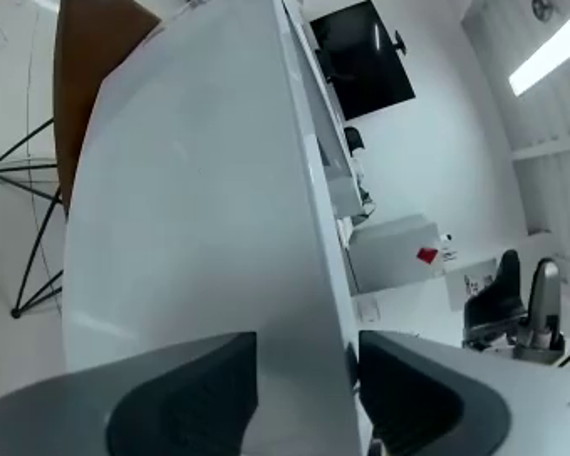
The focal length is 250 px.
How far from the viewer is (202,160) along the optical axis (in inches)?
4.62

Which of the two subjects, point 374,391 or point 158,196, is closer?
point 374,391

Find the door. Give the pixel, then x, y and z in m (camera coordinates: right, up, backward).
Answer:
(205, 195), at (-0.037, 0.015, -0.114)

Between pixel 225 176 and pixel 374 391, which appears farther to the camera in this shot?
pixel 225 176

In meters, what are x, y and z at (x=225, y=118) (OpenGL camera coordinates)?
(-0.030, 0.054, -0.117)

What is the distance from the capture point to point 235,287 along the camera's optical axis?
0.341 ft

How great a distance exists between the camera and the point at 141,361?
64 mm

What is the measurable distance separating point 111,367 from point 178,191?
8.3 cm

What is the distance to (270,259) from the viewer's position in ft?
0.333

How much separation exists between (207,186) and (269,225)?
3.7 cm

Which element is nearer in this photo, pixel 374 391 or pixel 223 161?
pixel 374 391

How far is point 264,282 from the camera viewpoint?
10.1 cm

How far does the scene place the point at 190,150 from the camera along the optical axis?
12.1 centimetres

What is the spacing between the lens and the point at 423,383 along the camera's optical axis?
6.0cm

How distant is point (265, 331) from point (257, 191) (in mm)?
58

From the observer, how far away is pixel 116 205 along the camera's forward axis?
0.443 feet

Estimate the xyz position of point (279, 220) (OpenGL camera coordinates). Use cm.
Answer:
(-0.2, 0.3, -10.2)
